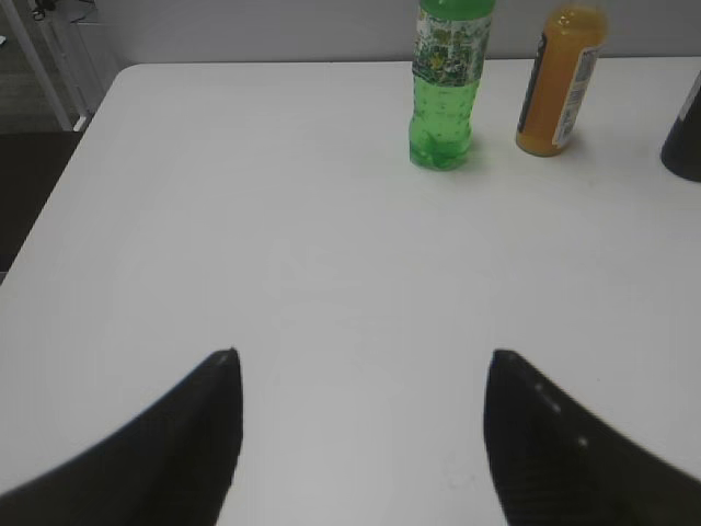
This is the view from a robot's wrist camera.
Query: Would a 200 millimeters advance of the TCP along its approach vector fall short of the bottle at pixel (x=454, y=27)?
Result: yes
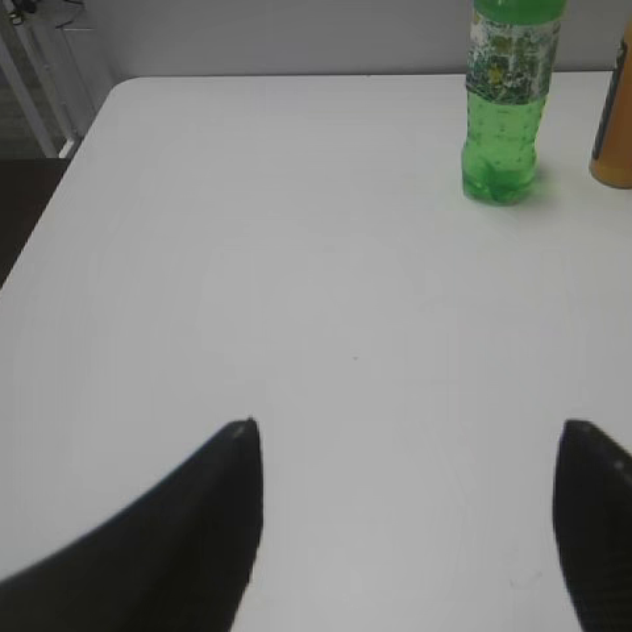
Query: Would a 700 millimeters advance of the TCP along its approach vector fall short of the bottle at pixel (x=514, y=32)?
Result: no
